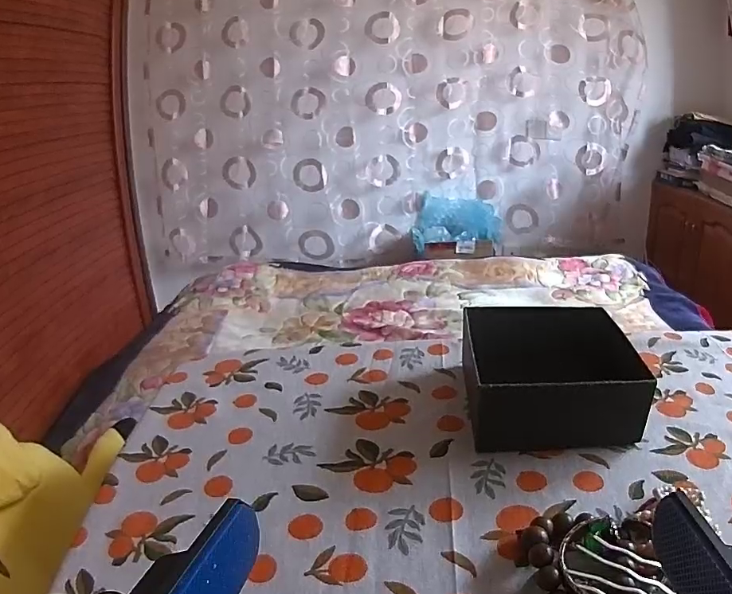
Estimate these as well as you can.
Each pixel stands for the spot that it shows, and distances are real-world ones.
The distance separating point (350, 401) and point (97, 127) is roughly 1.1 metres.
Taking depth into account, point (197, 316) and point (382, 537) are 1.1 metres apart.
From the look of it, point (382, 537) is 0.3 metres from the camera.
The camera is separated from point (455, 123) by 2.0 metres.
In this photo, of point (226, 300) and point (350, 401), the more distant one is point (226, 300).
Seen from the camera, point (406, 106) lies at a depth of 2.0 metres.
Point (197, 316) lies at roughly 1.2 metres from the camera.
